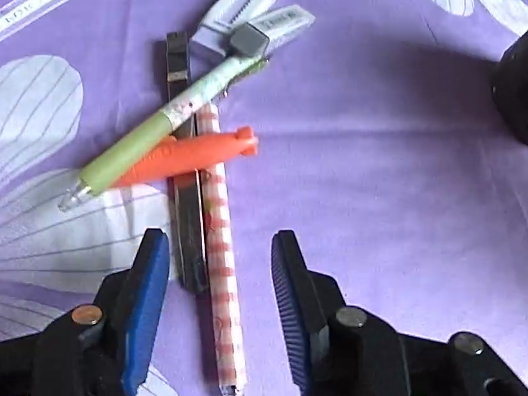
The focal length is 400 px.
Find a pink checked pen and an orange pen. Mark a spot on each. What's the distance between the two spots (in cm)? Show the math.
Pink checked pen: pixel (222, 237), depth ~ 14.8 cm
Orange pen: pixel (187, 156), depth ~ 15.4 cm
Gap in the image plane ~ 3.4 cm
Depth gap = 15.4 - 14.8 = 0.6 cm
Total distance = sqrt(gap in the image plane**2 + depth gap**2) = sqrt(3.4**2 + 0.6**2) = 3.5 cm
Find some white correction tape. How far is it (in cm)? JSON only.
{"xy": [237, 4], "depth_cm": 20.5}
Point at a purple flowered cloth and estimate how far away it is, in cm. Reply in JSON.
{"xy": [355, 140], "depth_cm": 18.4}
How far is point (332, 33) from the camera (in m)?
0.220
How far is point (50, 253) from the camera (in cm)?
14.3
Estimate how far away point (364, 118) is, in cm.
19.2
